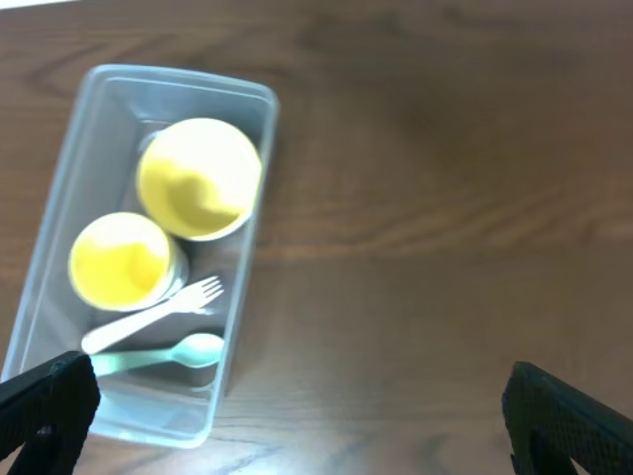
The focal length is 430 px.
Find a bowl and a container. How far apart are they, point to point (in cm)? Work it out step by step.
Bowl: at (199, 177), depth ≈ 45.6 cm
Container: at (152, 404), depth ≈ 44.0 cm
Offset in the image plane ≈ 24.1 cm
Depth offset = 45.6 - 44.0 = 1.6 cm
Straight-line distance = √(offset in the image plane² + depth offset²) = √(24.1² + 1.6²) = 24.2 cm
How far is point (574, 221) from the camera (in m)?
0.445
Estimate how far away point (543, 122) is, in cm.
46.7
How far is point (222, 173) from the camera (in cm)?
45.0
